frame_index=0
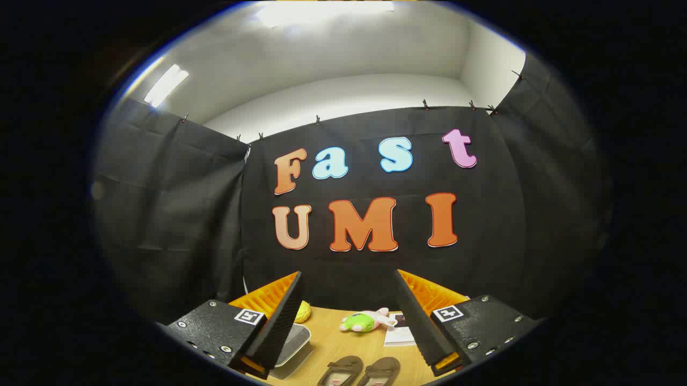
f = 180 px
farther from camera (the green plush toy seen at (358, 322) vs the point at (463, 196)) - The point at (463, 196)
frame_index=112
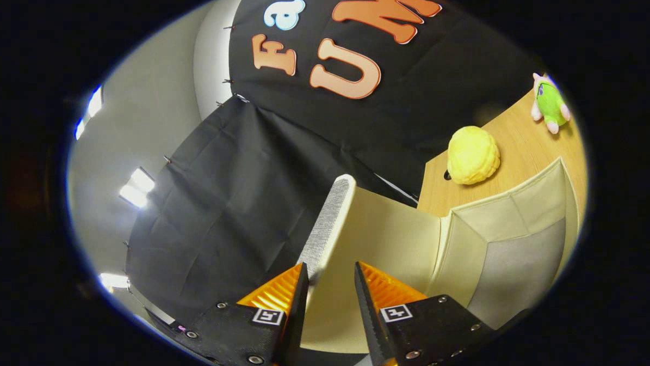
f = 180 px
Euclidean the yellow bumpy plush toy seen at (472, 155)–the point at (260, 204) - 34.9 inches
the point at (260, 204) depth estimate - 33.8 inches
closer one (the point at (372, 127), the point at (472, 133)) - The point at (472, 133)
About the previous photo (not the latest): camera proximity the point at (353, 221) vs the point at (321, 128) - The point at (353, 221)
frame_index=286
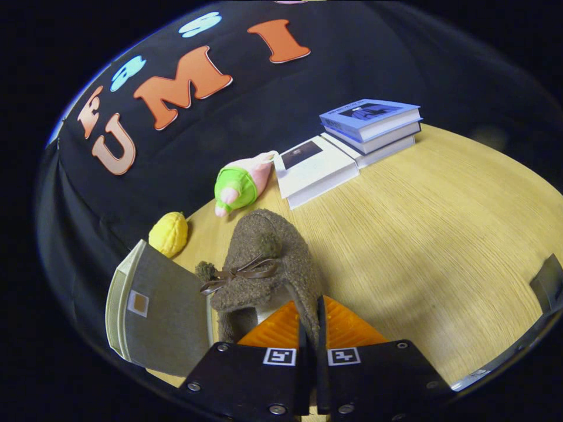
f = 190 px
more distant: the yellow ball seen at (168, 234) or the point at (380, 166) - The yellow ball seen at (168, 234)
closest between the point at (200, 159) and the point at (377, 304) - The point at (377, 304)
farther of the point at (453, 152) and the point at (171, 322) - The point at (453, 152)
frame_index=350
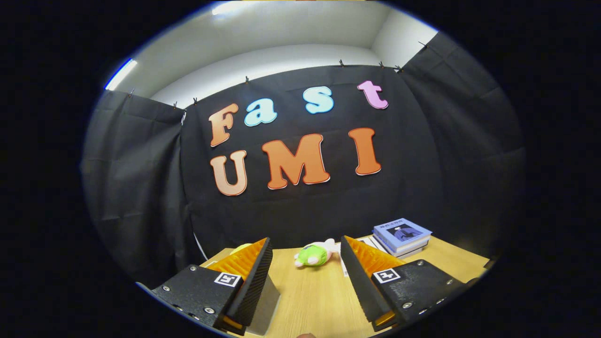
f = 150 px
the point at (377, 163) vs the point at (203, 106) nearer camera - The point at (377, 163)
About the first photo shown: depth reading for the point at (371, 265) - 32.0 inches
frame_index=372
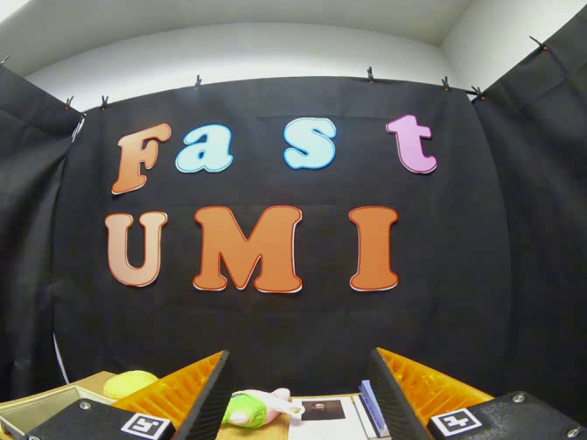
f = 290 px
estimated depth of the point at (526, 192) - 32.3 inches
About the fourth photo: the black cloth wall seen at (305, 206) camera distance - 32.5 inches
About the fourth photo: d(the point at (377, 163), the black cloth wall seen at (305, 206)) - 19.6 inches
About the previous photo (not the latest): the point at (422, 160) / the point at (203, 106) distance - 68.7 inches
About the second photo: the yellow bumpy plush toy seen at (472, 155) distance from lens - 11.5 inches
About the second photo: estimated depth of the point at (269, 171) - 35.6 inches
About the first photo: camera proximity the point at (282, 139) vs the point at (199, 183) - The point at (199, 183)
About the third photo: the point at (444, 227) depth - 7.1 inches
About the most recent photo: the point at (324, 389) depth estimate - 29.4 inches
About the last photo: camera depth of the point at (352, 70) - 59.5 inches
